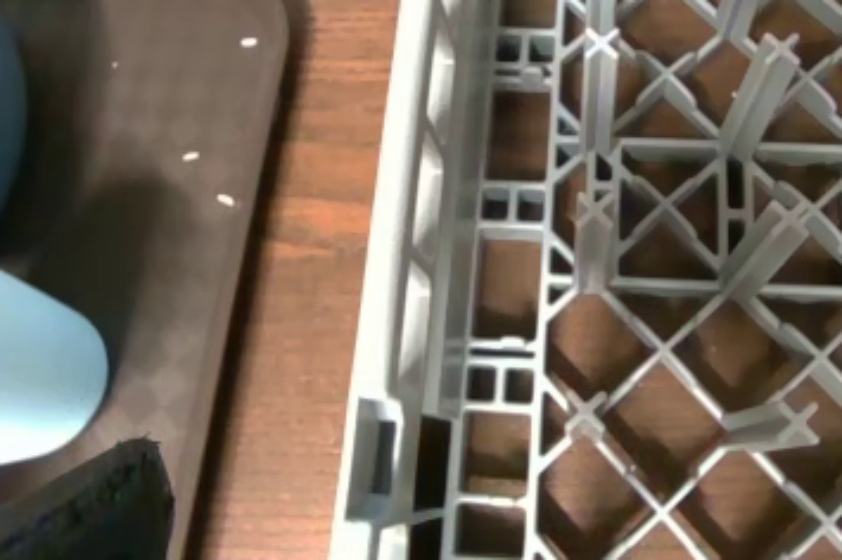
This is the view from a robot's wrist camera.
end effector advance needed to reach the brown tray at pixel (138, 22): 275 mm.
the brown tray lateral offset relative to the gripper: Left: 178 mm.
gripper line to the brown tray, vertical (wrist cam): Up: 10 mm.
